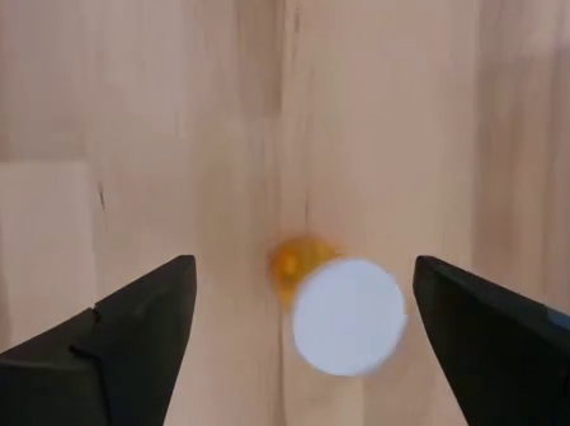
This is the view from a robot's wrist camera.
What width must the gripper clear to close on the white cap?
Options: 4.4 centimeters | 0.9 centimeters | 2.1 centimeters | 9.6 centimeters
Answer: 4.4 centimeters
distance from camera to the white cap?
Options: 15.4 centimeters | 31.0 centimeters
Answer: 15.4 centimeters
